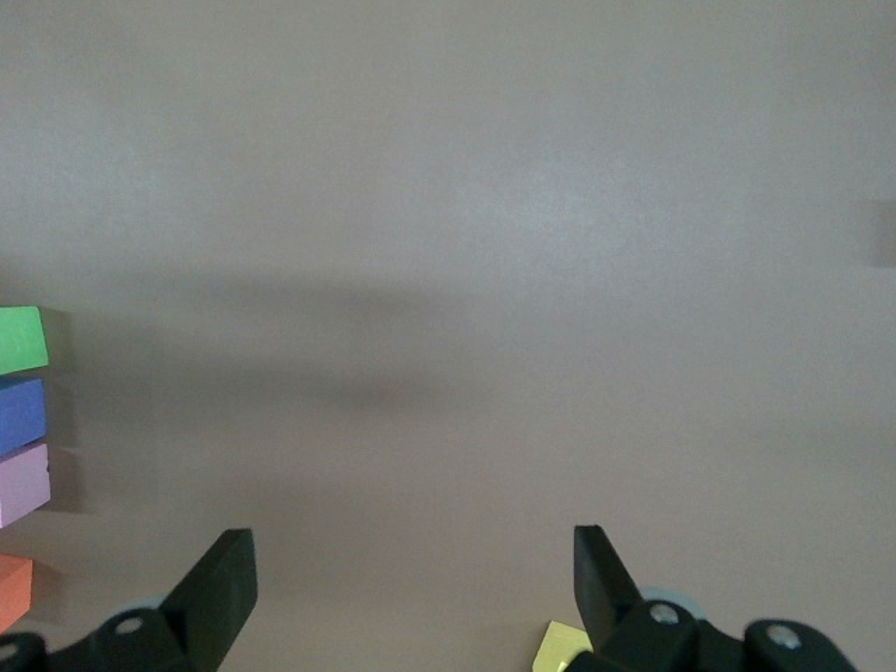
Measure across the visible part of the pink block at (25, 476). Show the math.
True size ≈ 6.6 cm
Edge pixels: (25, 447), (25, 514)
Apparent size = 514 − 447 = 67 px
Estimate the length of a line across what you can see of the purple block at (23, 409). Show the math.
True size ≈ 6.4 cm
Edge pixels: (23, 378), (23, 444)
Apparent size = 444 − 378 = 66 px
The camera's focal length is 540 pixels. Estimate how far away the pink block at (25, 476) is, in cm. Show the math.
Distance = focal length × true size ÷ apparent size = 540 × 6.6 ÷ 67 = 53.2 cm
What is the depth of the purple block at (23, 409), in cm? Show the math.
Distance = focal length × true size ÷ apparent size = 540 × 6.4 ÷ 66 = 52.4 cm
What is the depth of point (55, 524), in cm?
55.8
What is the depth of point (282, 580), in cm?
56.0
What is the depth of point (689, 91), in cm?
47.5
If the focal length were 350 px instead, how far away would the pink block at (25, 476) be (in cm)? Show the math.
Distance = focal length × true size ÷ apparent size = 350 × 6.6 ÷ 67 = 34.5 cm
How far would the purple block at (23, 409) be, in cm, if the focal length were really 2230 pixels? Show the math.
Distance = focal length × true size ÷ apparent size = 2230 × 6.4 ÷ 66 = 216.2 cm
